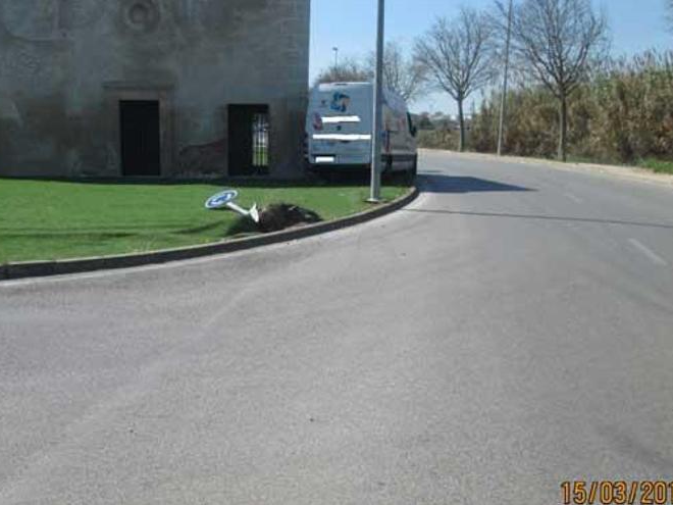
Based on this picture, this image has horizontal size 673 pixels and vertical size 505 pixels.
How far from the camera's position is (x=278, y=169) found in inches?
930

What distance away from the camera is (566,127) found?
4065 centimetres

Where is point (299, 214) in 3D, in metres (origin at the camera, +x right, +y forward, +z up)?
(-0.59, 13.31, 0.59)

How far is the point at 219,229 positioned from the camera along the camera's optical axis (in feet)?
40.4

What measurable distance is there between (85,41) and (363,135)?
8.20 m

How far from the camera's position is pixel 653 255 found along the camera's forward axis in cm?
1103

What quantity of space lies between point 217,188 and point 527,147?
102 feet

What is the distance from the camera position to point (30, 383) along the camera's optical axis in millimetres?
5449

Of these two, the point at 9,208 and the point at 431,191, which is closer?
the point at 9,208

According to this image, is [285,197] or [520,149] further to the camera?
[520,149]

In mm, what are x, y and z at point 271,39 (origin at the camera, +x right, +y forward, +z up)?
(-1750, 22888, 5753)

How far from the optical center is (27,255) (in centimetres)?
985

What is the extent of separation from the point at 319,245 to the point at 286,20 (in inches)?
503

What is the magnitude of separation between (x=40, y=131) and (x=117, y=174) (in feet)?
7.98

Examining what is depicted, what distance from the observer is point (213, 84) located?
75.7 ft

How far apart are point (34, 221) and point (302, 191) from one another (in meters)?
7.51

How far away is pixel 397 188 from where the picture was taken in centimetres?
1993

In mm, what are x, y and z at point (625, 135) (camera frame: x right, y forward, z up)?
(12096, 36070, 4913)

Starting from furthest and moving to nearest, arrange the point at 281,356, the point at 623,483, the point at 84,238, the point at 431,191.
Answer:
1. the point at 431,191
2. the point at 84,238
3. the point at 281,356
4. the point at 623,483

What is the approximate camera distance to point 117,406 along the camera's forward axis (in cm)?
502

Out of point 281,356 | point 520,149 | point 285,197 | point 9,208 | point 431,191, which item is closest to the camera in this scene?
point 281,356

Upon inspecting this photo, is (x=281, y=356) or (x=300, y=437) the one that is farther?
(x=281, y=356)

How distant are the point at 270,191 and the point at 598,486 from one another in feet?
49.9
